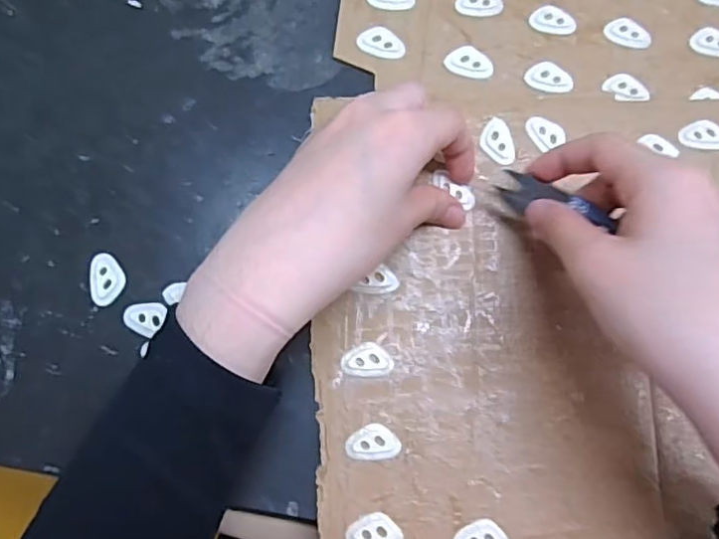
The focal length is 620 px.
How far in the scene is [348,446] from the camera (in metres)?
0.297

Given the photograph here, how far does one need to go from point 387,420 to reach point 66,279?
0.578 feet

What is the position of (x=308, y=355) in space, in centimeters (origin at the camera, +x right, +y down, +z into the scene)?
(-2.5, 4.3, 30.7)

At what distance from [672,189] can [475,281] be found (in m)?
0.107

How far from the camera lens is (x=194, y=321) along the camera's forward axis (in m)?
0.234

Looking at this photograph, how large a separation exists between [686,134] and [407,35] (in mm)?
158

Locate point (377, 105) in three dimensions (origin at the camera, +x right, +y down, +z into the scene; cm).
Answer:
(0.8, -7.1, 27.1)

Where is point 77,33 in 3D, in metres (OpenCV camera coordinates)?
(-0.153, -0.128, 0.332)

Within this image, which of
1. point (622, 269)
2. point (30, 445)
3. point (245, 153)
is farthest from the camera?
point (245, 153)

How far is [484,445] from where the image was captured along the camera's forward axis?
301 mm

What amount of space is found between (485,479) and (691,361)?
0.387 ft

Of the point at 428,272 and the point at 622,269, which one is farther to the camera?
the point at 428,272

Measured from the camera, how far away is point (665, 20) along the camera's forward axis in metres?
0.358

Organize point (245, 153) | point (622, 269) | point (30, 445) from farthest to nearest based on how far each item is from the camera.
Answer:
point (245, 153) → point (30, 445) → point (622, 269)

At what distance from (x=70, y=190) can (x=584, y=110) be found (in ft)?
0.904

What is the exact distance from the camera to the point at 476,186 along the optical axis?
328 millimetres

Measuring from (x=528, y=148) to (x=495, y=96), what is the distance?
0.116ft

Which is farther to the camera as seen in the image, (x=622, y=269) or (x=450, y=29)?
(x=450, y=29)

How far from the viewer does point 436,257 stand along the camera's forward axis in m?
0.319

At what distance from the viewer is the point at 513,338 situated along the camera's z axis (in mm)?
313

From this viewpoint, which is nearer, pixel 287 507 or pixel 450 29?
pixel 287 507

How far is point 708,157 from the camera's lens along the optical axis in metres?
0.332

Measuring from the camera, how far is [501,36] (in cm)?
34.7
